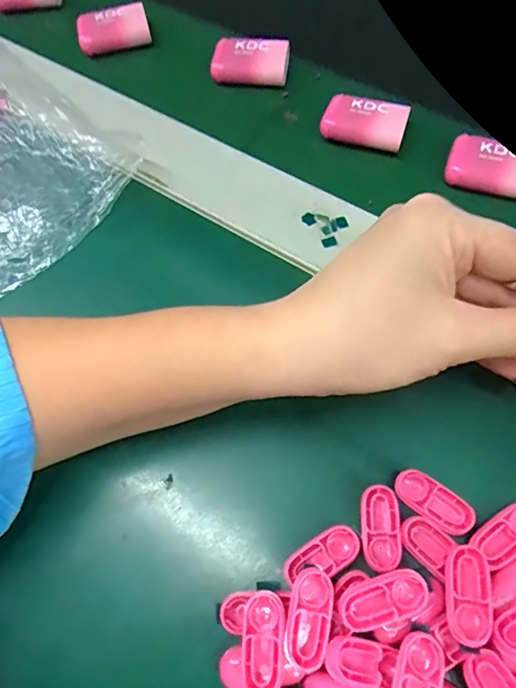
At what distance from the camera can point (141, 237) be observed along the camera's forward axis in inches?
11.25

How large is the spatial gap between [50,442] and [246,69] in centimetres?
26.6

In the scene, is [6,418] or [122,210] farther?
[122,210]

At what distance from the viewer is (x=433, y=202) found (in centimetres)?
17.6

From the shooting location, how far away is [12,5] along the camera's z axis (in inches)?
15.30

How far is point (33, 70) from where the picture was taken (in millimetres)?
296

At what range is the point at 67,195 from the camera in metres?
0.290

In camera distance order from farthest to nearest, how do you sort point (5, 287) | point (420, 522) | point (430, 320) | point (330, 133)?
point (330, 133) → point (5, 287) → point (420, 522) → point (430, 320)

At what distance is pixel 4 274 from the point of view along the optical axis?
279 mm

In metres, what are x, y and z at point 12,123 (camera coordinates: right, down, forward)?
(-0.134, -0.120, 0.269)

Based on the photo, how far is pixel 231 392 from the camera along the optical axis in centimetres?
18.6

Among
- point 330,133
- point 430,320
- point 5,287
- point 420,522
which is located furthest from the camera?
point 330,133

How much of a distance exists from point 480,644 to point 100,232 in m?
0.267

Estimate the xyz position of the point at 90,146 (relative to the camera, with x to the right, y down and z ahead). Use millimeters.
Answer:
(-89, -105, 262)

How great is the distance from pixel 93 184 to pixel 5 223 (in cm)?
5.5

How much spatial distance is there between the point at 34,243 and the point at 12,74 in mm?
105

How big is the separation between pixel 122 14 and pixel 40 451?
0.323 meters

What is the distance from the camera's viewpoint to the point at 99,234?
0.287 meters

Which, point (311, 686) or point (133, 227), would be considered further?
point (133, 227)

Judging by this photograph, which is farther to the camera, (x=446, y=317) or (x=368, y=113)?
(x=368, y=113)

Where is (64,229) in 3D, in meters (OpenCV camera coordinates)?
(-0.114, -0.067, 0.290)

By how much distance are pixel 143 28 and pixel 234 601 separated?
380mm

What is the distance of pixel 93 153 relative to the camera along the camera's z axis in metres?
0.264
